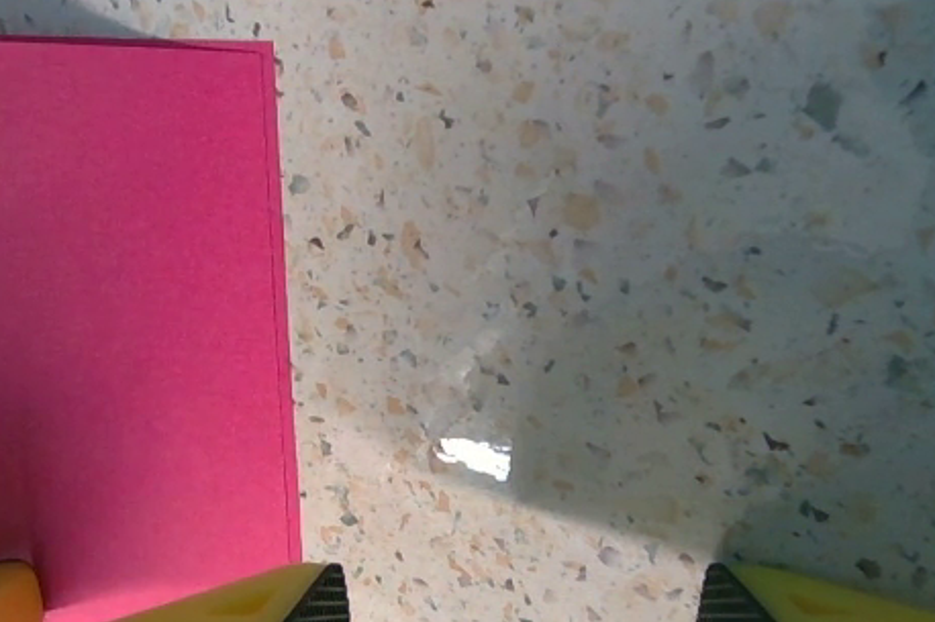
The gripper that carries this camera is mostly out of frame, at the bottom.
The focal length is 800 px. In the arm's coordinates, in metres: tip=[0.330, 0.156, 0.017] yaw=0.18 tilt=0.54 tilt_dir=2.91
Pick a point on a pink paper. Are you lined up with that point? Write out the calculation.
Pink paper: pixel (74, 345)
Spot straight below the gripper: (567, 559)
Gap right in the image ≈ -0.085 m
Gap up in the image ≈ 0.020 m
Image right, in the arm's axes = (cos(yaw), sin(yaw)) = (cos(0.18), sin(0.18)) = (0.984, 0.179)
Image up, in the arm's axes = (-sin(yaw), cos(yaw)) = (-0.179, 0.984)
Move = gap right * image right + gap up * image up = -0.085 * (0.984, 0.179) + 0.020 * (-0.179, 0.984) = (-0.087, 0.004) m
Goal = tip + move = (0.330, 0.156) + (-0.087, 0.004) = (0.243, 0.160) m
Length of the move = sqrt((-0.087)^2 + 0.004^2) = 0.087 m
Lined up (within 0.02 m)? 0.087 >= 0.02, so no
